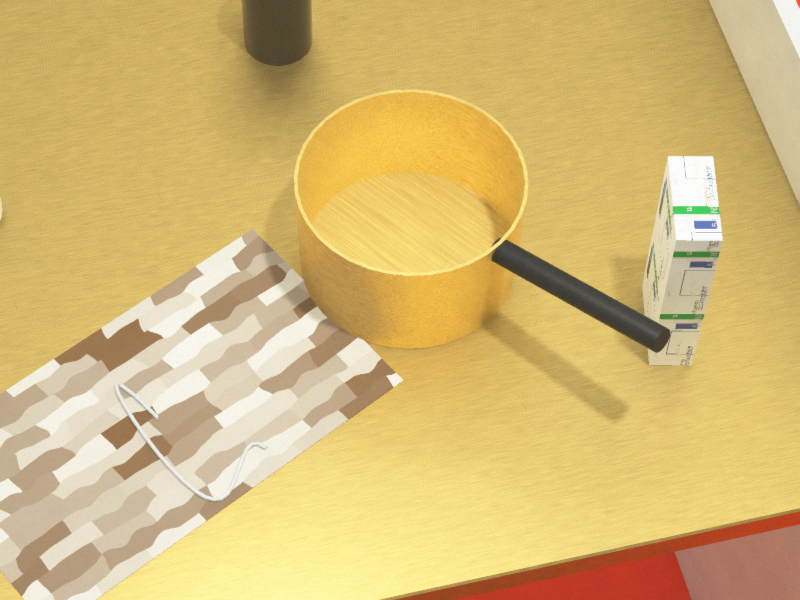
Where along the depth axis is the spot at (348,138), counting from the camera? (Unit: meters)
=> 1.87
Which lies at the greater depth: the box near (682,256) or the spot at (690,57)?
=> spot at (690,57)
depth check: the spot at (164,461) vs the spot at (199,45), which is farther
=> spot at (199,45)
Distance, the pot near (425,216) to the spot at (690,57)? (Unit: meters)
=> 0.32
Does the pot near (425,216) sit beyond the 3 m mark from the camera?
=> no
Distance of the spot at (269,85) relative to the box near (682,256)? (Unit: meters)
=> 0.50
